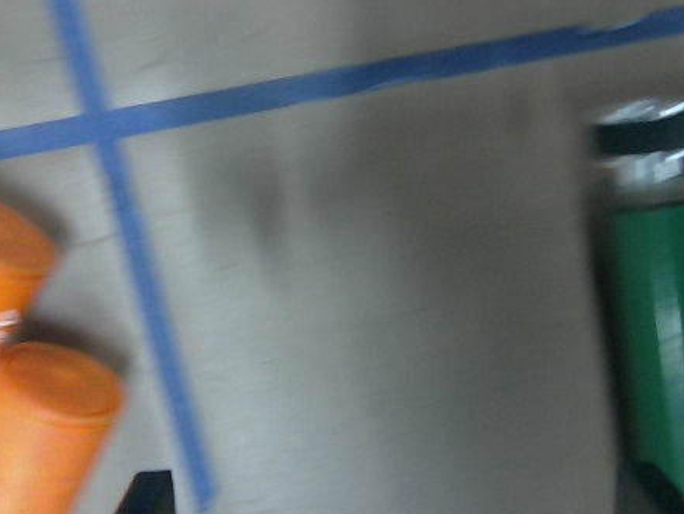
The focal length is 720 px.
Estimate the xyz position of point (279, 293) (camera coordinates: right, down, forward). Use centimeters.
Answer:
(-2.3, 1.4, 27.0)

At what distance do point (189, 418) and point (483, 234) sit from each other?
132 millimetres

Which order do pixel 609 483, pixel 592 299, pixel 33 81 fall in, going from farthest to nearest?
1. pixel 609 483
2. pixel 592 299
3. pixel 33 81

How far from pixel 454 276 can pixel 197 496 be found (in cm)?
13.2

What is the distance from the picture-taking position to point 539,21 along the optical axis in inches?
9.97

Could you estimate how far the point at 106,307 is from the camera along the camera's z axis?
0.267 meters

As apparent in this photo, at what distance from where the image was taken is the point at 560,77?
10.18 inches

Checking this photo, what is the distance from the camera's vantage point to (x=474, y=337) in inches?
11.02

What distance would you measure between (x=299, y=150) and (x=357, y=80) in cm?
3.2

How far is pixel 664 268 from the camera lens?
0.666ft

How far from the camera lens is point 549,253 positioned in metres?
0.273

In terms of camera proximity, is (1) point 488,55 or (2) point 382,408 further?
(2) point 382,408

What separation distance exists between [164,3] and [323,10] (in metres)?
0.054

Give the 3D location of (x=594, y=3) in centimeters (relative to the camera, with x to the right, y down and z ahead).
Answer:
(8.9, -9.0, 25.4)

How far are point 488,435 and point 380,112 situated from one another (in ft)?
0.441

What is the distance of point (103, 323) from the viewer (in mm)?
268

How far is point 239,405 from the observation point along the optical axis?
280mm

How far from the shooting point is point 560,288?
0.909 feet

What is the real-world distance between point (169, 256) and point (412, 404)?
0.109m

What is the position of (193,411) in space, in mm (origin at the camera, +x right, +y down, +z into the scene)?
(-57, 59, 279)

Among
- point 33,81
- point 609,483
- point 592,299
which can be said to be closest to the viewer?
point 33,81

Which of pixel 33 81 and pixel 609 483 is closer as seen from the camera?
pixel 33 81

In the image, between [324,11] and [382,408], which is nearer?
[324,11]
